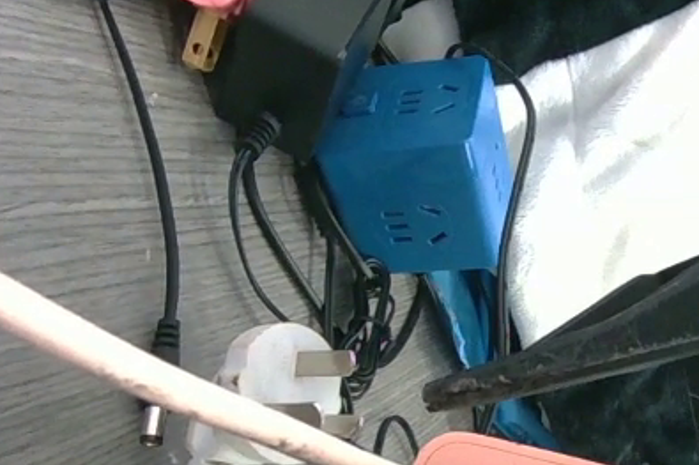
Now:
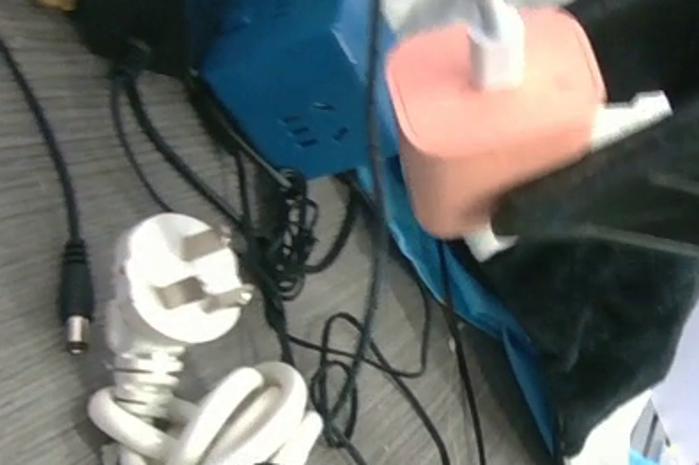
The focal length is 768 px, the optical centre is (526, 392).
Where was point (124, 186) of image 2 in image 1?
[222, 260]
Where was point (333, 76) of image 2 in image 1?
[451, 184]
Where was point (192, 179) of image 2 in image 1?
[284, 259]
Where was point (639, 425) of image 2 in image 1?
out of view
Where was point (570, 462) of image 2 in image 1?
out of view
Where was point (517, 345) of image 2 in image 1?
hidden
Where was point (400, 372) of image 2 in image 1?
out of view
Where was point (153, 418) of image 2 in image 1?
out of view
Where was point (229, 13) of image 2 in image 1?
[353, 96]
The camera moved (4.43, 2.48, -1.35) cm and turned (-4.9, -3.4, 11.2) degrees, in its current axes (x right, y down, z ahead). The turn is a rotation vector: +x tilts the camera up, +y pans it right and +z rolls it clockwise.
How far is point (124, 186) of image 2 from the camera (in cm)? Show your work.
Match in image 1: (222, 260)
Lens distortion: small
With the camera's turn undone = (222, 260) rotated by (4.9, 3.4, -11.2) degrees = (243, 253)
Parallax in x = 243 - 124 = 119 px
Pixels from centre = 243 - 526 = -283 px
Depth = (focal length * move right - pixels from centre * move ahead) / parallax = (768 * 4.43 - (-283) * (-1.35)) / 119 = (3402.24 - 382.05) / 119 = 3020.19 / 119 = 25.4 cm
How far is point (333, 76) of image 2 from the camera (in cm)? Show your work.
Match in image 1: (451, 184)
Lens distortion: small
With the camera's turn undone = (451, 184) rotated by (4.9, 3.4, -11.2) degrees = (449, 128)
Parallax in x = 449 - 333 = 116 px
Pixels from centre = 449 - 526 = -77 px
Depth = (focal length * move right - pixels from centre * move ahead) / parallax = (768 * 4.43 - (-77) * (-1.35)) / 116 = (3402.24 - 103.95) / 116 = 3298.29 / 116 = 28.4 cm
